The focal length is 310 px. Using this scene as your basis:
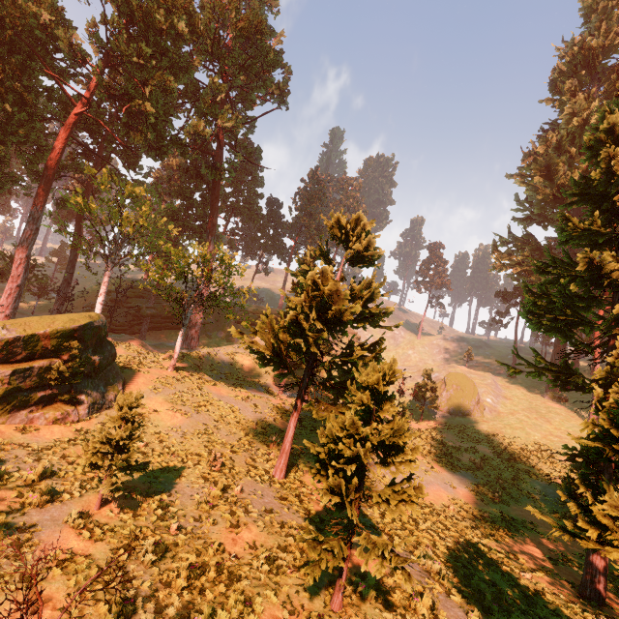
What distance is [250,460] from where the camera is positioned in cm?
1558

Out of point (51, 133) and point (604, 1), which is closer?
point (51, 133)

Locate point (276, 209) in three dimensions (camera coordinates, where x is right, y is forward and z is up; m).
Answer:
(-6.87, 63.72, 20.61)

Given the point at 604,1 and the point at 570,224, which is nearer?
the point at 570,224

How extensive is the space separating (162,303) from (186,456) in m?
34.5

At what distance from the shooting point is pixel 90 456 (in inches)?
362

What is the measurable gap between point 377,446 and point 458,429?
30.4 meters

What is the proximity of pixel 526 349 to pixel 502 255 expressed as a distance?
124ft

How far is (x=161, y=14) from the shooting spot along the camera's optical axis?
27.2 meters

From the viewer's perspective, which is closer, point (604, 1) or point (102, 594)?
point (102, 594)

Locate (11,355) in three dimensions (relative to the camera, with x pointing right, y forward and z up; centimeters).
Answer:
(-1261, 1308, -194)

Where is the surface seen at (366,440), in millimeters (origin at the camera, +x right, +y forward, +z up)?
(1427, 7805, -3305)

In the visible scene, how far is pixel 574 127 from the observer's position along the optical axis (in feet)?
146

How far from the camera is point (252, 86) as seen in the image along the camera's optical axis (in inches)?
1485

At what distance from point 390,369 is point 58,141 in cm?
3399

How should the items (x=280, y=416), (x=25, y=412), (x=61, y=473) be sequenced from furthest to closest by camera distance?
(x=280, y=416) > (x=25, y=412) > (x=61, y=473)

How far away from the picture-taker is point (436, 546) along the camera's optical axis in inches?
512

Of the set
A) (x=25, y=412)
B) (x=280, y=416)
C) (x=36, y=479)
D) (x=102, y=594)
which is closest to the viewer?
(x=102, y=594)

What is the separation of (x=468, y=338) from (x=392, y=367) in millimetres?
76774

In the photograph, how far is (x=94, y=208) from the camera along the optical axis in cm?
2741

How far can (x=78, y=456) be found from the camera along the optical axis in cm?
941

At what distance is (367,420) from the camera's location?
8703 mm

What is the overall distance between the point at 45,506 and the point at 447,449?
2764 centimetres
